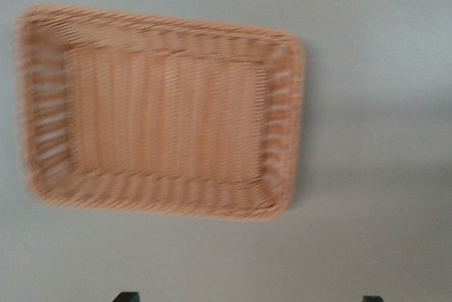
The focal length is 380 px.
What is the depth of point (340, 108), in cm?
54.6
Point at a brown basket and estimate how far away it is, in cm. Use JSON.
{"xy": [160, 115], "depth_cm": 52.9}
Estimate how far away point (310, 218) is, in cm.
57.8
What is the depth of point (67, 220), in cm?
55.1
